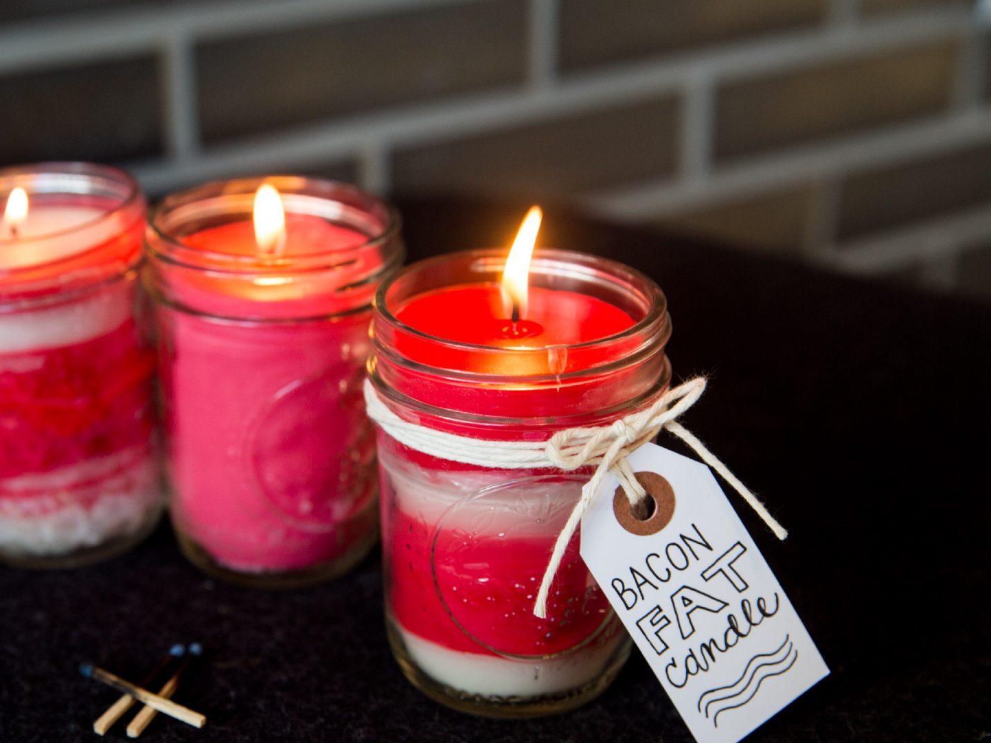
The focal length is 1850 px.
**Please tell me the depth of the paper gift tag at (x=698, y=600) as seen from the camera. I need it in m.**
I'd estimate 0.422 m.

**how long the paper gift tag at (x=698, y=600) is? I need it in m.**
I make the paper gift tag at (x=698, y=600) about 0.067 m.

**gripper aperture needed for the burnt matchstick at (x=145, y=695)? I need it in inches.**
I'd estimate 0.1 in.

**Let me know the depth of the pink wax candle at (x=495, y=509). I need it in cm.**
The depth is 41.8 cm.

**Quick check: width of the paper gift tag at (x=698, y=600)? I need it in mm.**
Probably around 35 mm.

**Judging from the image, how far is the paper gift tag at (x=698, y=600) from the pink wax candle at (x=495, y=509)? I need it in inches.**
Somewhere around 2.0 in.

